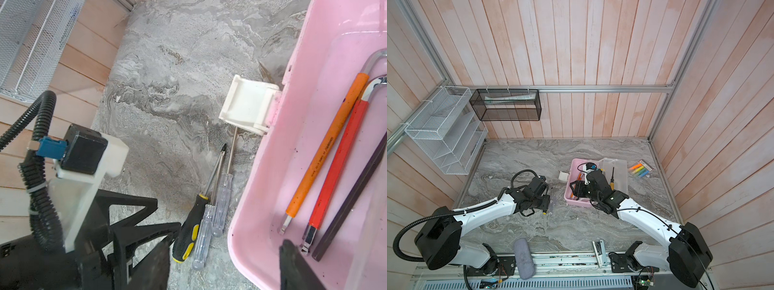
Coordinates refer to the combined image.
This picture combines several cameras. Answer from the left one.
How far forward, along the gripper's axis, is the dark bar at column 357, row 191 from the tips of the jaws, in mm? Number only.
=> 92
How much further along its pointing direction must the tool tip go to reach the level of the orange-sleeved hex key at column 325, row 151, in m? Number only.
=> 0.128
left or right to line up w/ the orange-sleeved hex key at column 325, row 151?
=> right
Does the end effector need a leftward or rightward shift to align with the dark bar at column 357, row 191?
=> right
